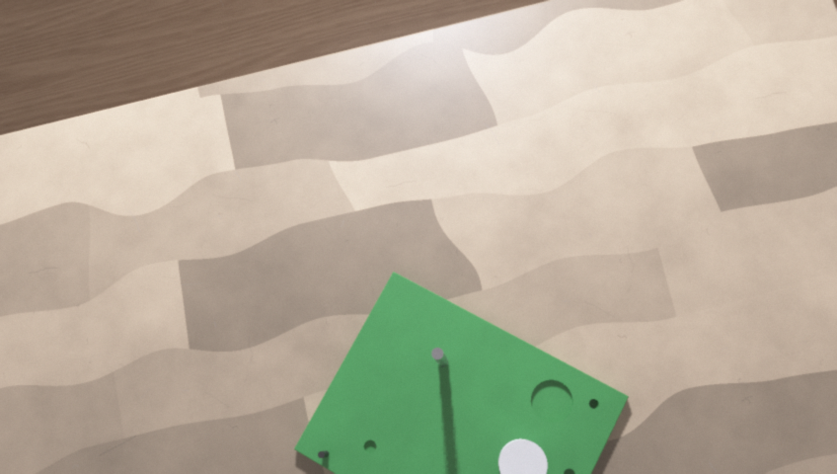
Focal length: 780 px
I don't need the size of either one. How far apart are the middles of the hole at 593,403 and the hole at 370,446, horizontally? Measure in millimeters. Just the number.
154
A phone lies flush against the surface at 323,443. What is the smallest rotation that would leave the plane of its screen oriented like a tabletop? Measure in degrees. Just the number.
0
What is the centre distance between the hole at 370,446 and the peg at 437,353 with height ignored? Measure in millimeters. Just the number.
76
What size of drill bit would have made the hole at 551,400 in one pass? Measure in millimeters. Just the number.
28
